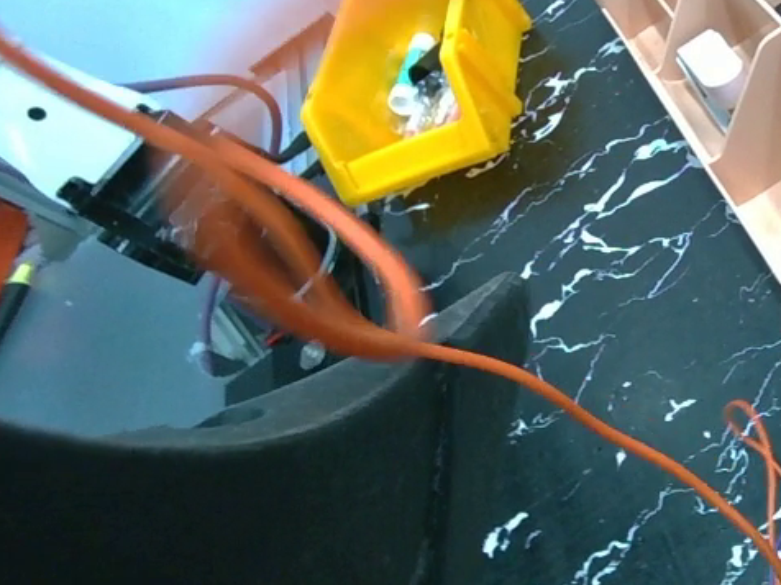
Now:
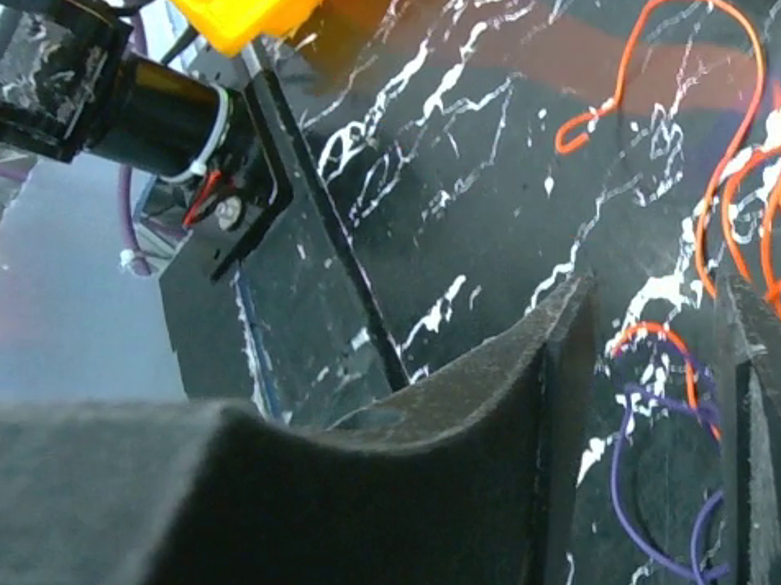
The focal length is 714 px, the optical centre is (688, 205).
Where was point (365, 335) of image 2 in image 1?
hidden
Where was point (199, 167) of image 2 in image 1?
[297, 298]
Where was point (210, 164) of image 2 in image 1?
[307, 300]
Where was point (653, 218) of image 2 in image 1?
[708, 532]
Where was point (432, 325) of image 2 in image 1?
[486, 549]
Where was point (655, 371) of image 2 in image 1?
out of view
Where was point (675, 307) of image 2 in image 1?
out of view
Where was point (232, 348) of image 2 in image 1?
hidden
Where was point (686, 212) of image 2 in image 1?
[738, 538]
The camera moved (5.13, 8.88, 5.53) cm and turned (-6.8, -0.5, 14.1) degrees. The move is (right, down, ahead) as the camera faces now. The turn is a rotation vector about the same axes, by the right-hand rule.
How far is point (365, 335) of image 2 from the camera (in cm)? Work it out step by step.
Same point in image 1: hidden, so can't triangulate
Depth ≈ 31.3 cm
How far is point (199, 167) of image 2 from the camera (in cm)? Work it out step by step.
Same point in image 1: (297, 298)
Lens distortion: small
Corrected for the turn = (297, 298) rotated by (6.8, 0.5, -14.1) degrees = (335, 303)
Shift in x = 335 − 199 = 136 px
Pixels from centre = 335 − 688 = -353 px
Depth = (focal length × move right − pixels from centre × move ahead) / shift = (714 × 5.13 − (-353) × 5.53) / 136 = (3662.82 − (-1952.09)) / 136 = 5614.91 / 136 = 41.3 cm
